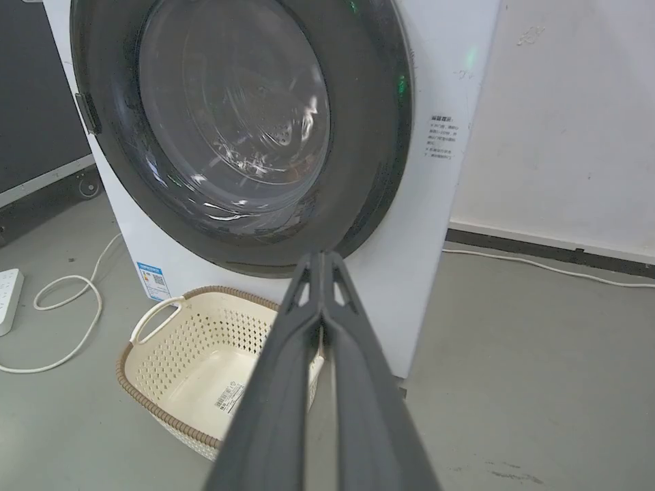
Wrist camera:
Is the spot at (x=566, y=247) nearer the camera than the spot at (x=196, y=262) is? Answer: no
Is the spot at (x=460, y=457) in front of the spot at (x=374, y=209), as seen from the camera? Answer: no
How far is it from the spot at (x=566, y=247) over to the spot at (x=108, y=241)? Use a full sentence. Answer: A string stretched from the spot at (x=566, y=247) to the spot at (x=108, y=241) would measure 1365 mm.
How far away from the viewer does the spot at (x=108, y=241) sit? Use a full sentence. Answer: The camera depth at the spot at (x=108, y=241) is 1042 mm.
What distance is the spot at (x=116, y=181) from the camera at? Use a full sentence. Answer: The camera is separated from the spot at (x=116, y=181) by 593 mm.
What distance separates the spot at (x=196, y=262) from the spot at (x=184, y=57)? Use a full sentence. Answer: Measured in 3D, the distance from the spot at (x=196, y=262) to the spot at (x=184, y=57) is 359 mm.
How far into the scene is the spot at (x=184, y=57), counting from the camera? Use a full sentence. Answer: The z-distance from the camera to the spot at (x=184, y=57) is 455 mm.
